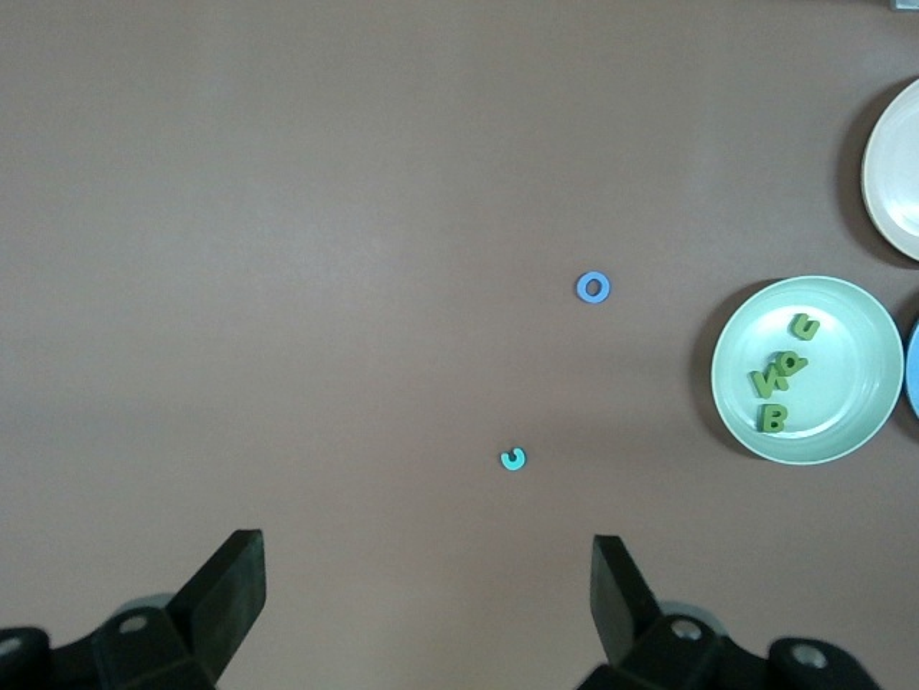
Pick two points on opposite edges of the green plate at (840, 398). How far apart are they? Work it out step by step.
True span ≈ 19.7 cm
Edges: (807, 276), (807, 463)
Span in the image = 463 − 276 = 187 px
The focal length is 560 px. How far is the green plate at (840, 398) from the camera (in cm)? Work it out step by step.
Depth = focal length × true span ÷ span in the image = 560 × 19.7 ÷ 187 = 59.0 cm
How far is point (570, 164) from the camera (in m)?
0.581
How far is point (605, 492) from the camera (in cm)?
61.5
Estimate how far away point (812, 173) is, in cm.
57.8
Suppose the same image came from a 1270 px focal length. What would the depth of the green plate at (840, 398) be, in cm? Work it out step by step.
Depth = focal length × true span ÷ span in the image = 1270 × 19.7 ÷ 187 = 133.8 cm
